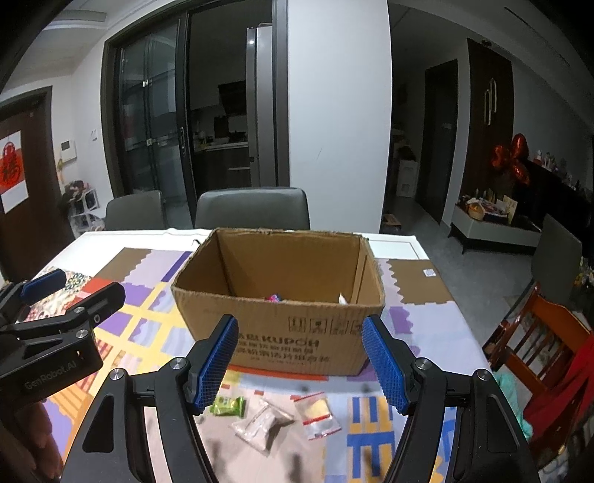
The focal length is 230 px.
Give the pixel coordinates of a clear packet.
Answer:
(265, 423)

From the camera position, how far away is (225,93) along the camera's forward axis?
107.67 inches

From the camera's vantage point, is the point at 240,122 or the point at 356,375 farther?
the point at 240,122

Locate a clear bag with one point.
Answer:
(317, 410)

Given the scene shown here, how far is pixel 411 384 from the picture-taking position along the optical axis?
67 mm

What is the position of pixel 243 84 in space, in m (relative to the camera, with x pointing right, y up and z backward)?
(-0.847, 2.541, -2.627)

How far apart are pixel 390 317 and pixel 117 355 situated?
0.51 metres

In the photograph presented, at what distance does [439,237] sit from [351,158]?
5.145 feet

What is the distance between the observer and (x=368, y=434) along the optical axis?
213 millimetres

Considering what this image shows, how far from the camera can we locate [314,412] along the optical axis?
23.8 cm

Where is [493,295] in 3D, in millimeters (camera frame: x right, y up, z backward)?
(1602, -325, -1373)

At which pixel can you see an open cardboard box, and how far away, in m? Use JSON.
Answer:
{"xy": [281, 327], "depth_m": 0.231}

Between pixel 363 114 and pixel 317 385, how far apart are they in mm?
1310

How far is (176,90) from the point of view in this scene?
1.09m

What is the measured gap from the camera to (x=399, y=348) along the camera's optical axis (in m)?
0.09

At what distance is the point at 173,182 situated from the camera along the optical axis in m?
1.53

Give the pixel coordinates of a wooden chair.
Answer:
(541,345)

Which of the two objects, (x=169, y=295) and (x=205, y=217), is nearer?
(x=169, y=295)

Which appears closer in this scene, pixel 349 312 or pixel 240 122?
pixel 349 312

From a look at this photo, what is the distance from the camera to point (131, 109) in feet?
3.83

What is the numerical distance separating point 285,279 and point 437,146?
3099 mm

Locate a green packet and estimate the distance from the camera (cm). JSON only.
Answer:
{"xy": [228, 405], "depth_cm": 24.1}
